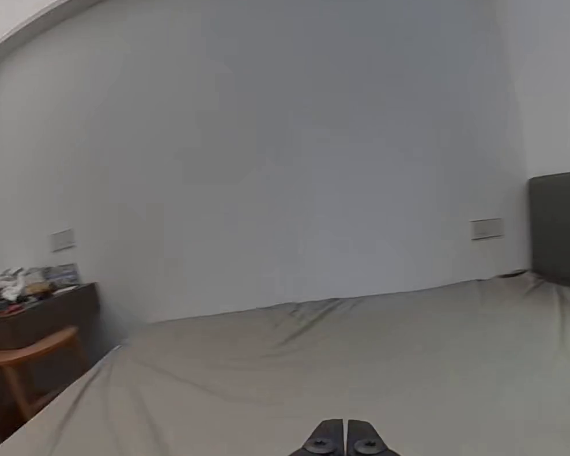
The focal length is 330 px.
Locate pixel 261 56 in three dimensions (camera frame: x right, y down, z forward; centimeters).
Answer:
(-13.7, -81.5, 145.6)

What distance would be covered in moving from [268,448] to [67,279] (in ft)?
4.915

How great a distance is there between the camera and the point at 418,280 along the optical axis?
1433 millimetres

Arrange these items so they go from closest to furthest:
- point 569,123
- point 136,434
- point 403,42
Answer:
point 136,434, point 569,123, point 403,42

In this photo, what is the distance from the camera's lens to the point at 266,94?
1.459m

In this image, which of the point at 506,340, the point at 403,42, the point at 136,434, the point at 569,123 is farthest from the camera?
the point at 403,42

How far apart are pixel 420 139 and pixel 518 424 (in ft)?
4.241

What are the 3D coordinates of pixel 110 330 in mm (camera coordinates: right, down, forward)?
(-945, 493, 1550)

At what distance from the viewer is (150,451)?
52.3cm

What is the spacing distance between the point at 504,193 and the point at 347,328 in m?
1.078

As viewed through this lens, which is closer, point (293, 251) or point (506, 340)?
point (506, 340)

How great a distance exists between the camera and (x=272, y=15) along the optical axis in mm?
1448

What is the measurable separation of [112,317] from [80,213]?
560 millimetres

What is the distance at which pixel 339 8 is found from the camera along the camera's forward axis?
1426 millimetres

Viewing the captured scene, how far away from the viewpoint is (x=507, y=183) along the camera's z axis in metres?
1.387

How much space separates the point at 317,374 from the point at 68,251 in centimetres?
149.6

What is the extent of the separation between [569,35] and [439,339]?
4.625 ft

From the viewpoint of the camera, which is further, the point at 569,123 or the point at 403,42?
the point at 403,42

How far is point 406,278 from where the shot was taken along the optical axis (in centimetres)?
143.6

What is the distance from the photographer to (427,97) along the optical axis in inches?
55.45

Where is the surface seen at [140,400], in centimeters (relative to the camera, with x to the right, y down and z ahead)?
(-40.2, 43.1, 74.1)

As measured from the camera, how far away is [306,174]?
1.456m

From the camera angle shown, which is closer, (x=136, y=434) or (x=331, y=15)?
(x=136, y=434)
